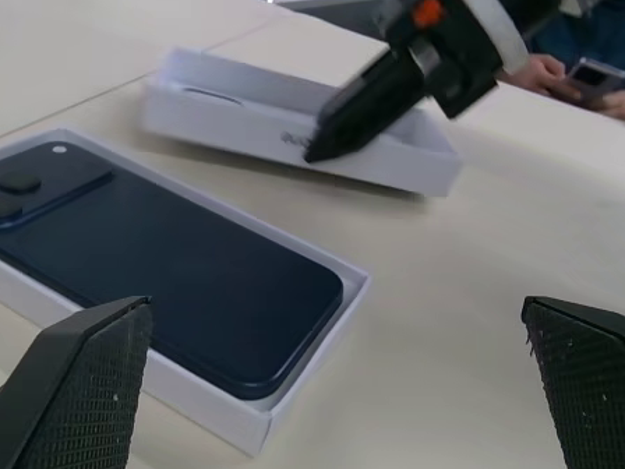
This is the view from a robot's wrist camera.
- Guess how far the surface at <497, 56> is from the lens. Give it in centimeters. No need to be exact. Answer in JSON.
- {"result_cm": 26}
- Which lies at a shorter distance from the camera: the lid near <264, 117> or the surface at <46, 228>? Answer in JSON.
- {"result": "surface at <46, 228>"}
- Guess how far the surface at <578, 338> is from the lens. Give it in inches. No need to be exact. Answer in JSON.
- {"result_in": 3}
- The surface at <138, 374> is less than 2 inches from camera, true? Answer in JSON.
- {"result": false}
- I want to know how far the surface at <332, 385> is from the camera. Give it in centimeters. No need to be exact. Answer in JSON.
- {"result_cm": 21}
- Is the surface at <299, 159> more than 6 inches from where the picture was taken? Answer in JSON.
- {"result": true}
